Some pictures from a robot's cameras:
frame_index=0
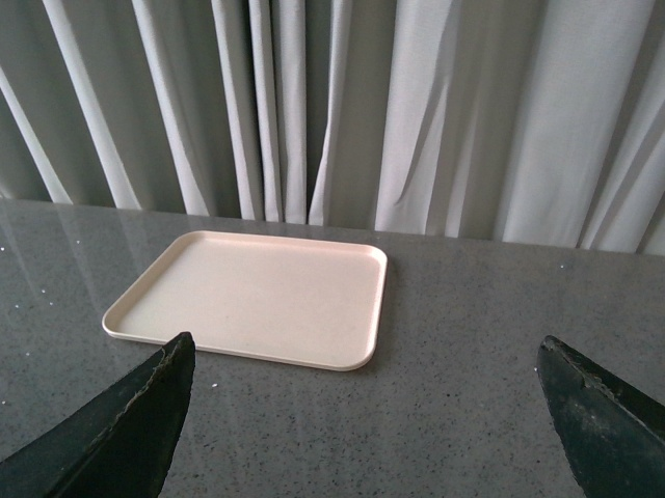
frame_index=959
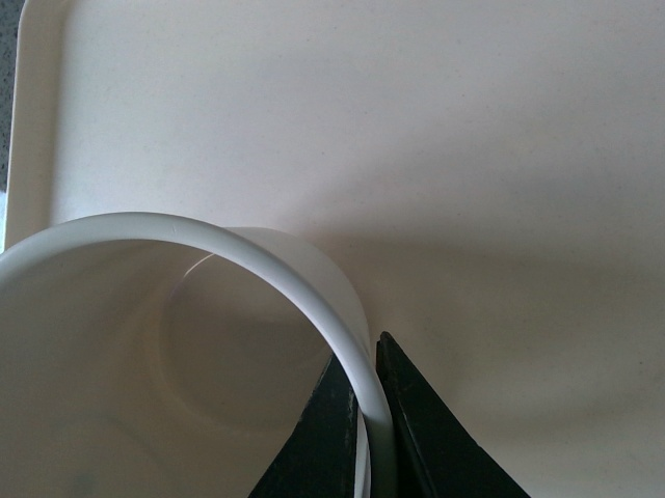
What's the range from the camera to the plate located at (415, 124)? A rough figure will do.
Around 158 millimeters

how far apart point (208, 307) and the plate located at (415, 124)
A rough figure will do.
Around 108 millimeters

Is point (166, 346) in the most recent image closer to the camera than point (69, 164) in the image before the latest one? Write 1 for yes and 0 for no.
1

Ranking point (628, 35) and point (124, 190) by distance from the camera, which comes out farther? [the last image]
Point (124, 190)

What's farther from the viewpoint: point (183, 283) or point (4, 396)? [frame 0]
Point (183, 283)

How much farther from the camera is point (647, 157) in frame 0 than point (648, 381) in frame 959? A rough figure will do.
352 millimeters

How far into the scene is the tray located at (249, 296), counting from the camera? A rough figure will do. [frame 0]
Around 508 millimeters

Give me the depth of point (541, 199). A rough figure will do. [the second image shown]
Around 147 millimeters

